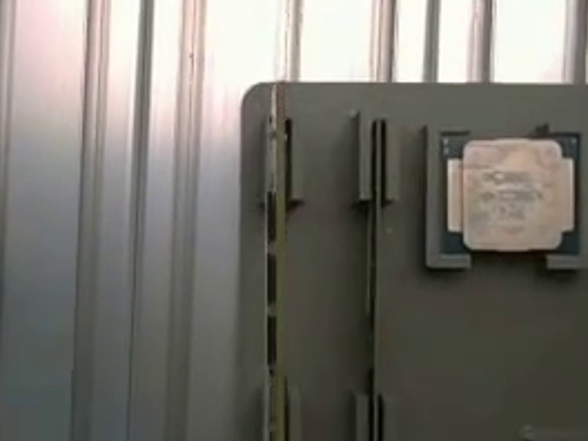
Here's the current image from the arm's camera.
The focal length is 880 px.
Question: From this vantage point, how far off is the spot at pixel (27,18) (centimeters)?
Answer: ~36.3 cm

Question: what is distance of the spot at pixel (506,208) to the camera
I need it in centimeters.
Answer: ~35.2 cm

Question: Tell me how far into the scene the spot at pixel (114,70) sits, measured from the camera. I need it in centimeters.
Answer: ~36.5 cm

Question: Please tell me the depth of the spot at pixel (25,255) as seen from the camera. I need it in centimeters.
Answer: ~35.7 cm

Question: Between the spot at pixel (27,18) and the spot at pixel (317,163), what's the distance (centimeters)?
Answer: ~13.5 cm

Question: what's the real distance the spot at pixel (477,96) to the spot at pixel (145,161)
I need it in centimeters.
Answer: ~13.8 cm

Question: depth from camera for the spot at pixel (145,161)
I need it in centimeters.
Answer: ~36.4 cm

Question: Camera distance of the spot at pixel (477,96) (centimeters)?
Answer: ~36.8 cm

